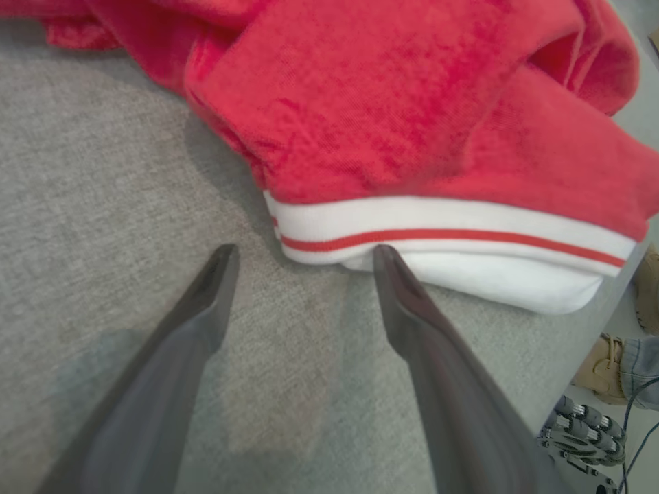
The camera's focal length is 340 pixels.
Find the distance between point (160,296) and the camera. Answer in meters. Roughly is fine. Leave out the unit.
0.08
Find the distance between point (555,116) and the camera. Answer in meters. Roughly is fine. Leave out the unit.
0.11
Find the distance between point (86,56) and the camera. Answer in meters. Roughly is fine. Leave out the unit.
0.09
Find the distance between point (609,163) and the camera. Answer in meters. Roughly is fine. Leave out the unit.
0.12
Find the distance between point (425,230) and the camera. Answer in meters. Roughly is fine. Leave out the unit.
0.11
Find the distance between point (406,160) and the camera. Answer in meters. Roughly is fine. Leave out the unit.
0.09
